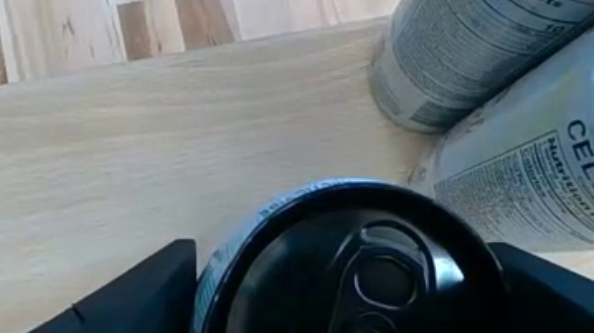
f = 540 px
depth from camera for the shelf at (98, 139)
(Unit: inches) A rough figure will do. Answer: That's 10 in.
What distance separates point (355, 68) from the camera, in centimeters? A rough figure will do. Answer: Its depth is about 27 cm.
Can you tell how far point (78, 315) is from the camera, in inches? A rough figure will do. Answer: I'd estimate 3 in.
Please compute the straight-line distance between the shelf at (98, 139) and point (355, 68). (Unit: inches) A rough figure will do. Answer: Estimated: 5 in.
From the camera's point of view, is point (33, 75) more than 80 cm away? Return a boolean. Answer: False
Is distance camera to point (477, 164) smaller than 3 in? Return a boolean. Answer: False
